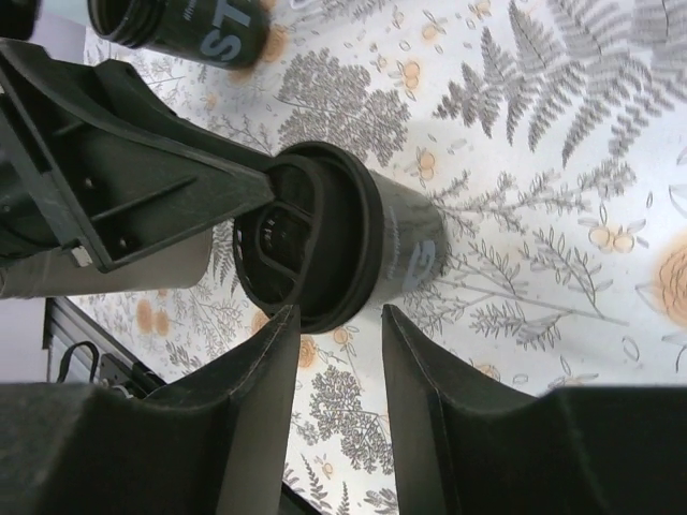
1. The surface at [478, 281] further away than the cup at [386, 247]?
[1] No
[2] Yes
2
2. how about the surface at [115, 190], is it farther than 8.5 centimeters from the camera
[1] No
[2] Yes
2
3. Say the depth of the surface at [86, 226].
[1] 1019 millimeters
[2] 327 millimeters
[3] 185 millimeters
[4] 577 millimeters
3
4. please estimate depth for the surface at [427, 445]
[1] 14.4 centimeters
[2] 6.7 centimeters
2
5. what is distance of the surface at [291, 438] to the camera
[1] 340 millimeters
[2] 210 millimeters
1
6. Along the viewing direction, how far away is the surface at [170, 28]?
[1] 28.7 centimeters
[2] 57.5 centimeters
1
